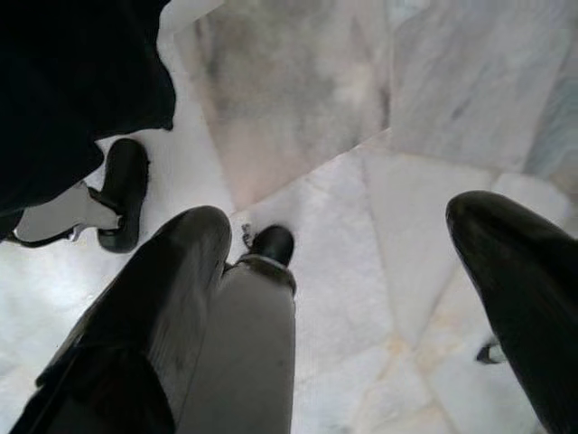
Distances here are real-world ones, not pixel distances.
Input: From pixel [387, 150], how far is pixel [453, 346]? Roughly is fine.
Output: 37 cm
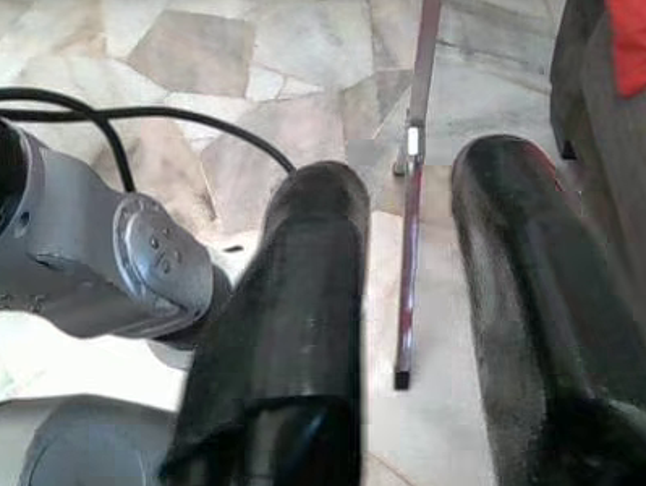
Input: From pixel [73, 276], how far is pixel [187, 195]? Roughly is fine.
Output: 94 cm
